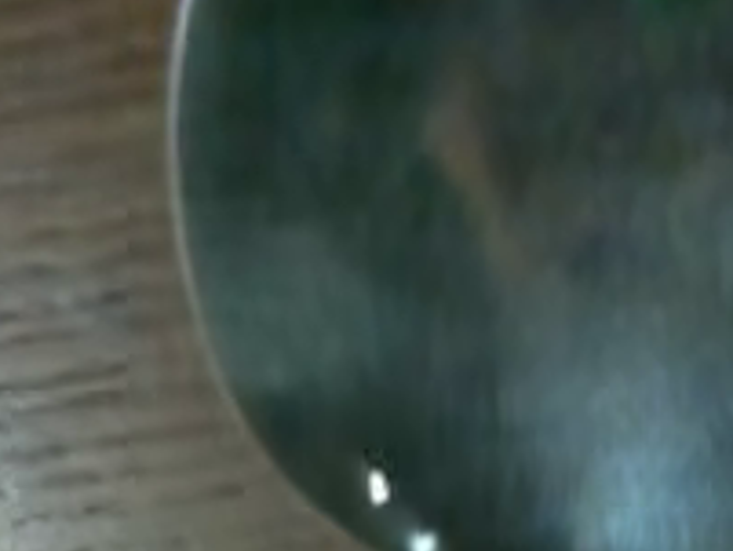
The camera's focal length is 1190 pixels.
Q1. What's the 3D distance the point at (654, 228) to the point at (206, 16) in cm?
A1. 3cm

Q2. In this picture, how far from the camera is the point at (654, 228) in cm?
A2. 7cm

Q3. how far away is the point at (669, 213) from the camera in this shot
(Unit: cm)
A3. 7cm

Q4. What's the spatial distance between the point at (202, 290) and the point at (264, 538) in cm?
A4. 2cm

Q5. Does the point at (450, 9) appear deeper in the image than the point at (264, 538)? (Y/N)
A5. N

Q6. If you measured straight from the point at (669, 213) to the point at (727, 359) with a ruler, what would you get in cm?
A6. 1cm

